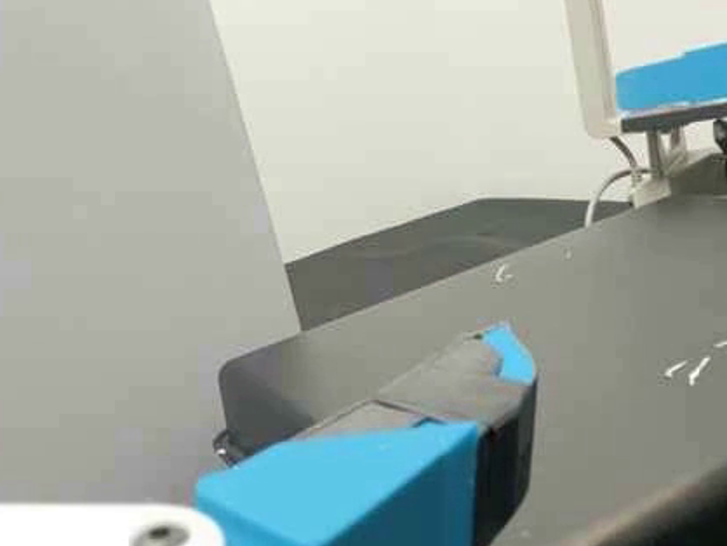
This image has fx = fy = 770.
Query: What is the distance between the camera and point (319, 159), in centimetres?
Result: 172.2
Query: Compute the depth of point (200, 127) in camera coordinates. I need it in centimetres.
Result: 45.3
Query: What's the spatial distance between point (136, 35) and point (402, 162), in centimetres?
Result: 142.1
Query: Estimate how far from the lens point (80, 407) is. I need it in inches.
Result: 16.5
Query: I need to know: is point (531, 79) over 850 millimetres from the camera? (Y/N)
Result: Y.
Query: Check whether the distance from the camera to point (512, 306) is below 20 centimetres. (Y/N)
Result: N.
